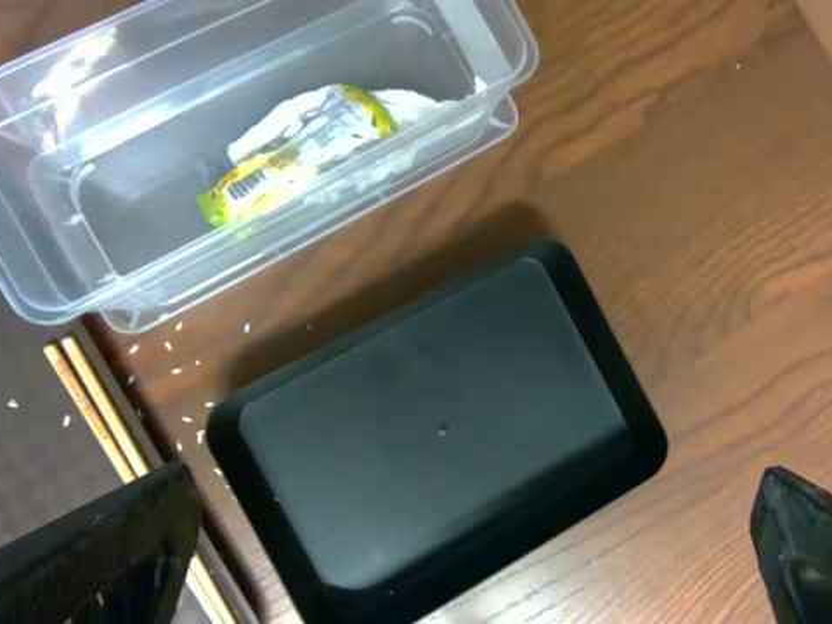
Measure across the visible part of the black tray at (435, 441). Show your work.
True size ≈ 28.1 cm
Edges: (260, 540), (622, 350)
Size in the image = √((622 − 260)² + (540 − 350)²) = 409 px
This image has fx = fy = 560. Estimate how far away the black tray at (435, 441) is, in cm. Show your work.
Distance = focal length × true size ÷ size in the image = 560 × 28.1 ÷ 409 = 38.5 cm
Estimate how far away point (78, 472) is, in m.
0.374
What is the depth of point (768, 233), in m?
0.455
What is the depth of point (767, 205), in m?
0.456
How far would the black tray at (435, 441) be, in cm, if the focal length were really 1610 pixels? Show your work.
Distance = focal length × true size ÷ size in the image = 1610 × 28.1 ÷ 409 = 110.6 cm
